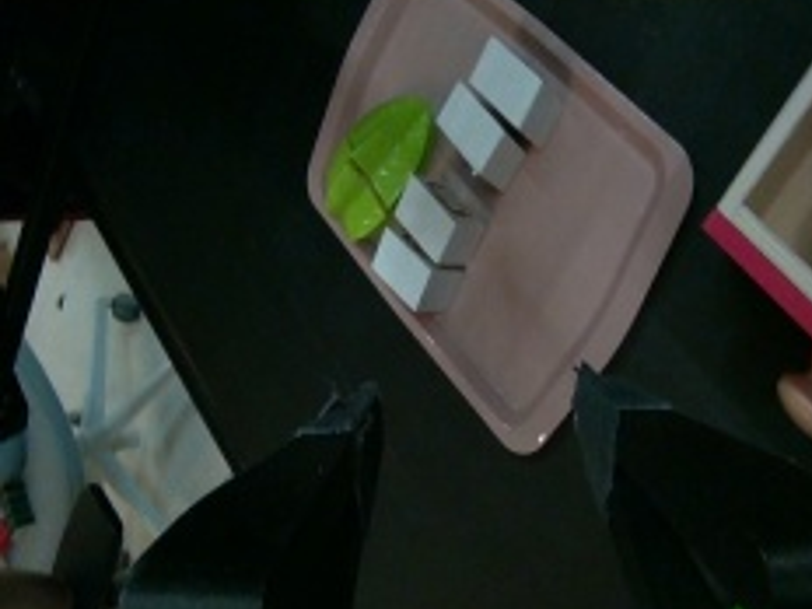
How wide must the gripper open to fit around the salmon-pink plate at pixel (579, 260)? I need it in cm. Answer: 24.2
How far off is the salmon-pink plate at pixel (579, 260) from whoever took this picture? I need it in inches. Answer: 12.7
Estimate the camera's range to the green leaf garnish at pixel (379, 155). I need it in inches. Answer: 14.2
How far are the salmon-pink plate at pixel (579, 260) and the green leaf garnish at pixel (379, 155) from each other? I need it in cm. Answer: 13.9
